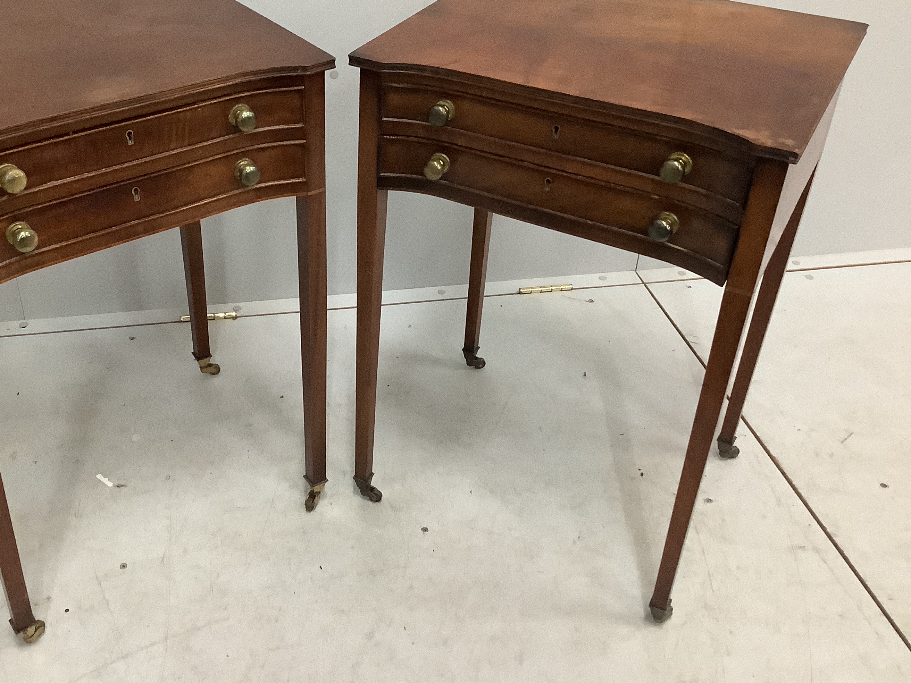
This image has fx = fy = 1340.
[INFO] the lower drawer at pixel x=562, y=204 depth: 146 centimeters.
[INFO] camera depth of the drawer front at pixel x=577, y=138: 142 centimeters.
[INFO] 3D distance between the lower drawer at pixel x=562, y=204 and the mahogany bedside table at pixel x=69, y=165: 53 centimeters.
